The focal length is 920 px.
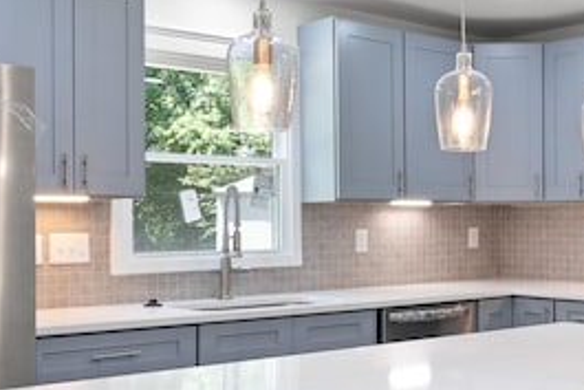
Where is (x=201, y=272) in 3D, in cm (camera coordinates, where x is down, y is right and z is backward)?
(35, -40, -430)

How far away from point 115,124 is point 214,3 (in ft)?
3.14

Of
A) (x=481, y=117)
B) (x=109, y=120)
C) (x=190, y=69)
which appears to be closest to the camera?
(x=481, y=117)

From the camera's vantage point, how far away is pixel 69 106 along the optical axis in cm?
361

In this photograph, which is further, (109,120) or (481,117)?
(109,120)

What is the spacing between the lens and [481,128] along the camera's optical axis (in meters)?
2.35

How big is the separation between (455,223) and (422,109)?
91 cm

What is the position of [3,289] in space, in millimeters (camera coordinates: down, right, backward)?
(302, -900, -3059)

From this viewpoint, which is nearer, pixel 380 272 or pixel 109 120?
pixel 109 120

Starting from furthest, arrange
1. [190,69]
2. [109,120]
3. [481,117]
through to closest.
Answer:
[190,69]
[109,120]
[481,117]

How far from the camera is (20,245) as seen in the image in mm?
3107

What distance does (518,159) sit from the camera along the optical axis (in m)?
4.92

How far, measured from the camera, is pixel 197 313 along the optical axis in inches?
144

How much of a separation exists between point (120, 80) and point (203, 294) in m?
1.10

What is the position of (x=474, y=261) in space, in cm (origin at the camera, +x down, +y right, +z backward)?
(40, 111, -546)

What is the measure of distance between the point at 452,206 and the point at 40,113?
2.63 meters

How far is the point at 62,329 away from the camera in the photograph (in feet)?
10.8

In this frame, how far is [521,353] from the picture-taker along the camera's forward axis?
2532 millimetres

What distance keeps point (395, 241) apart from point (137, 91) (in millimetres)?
1870

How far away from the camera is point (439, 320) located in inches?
171

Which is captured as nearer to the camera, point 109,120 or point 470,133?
point 470,133

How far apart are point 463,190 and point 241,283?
1.34 metres

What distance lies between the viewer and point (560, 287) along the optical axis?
476cm
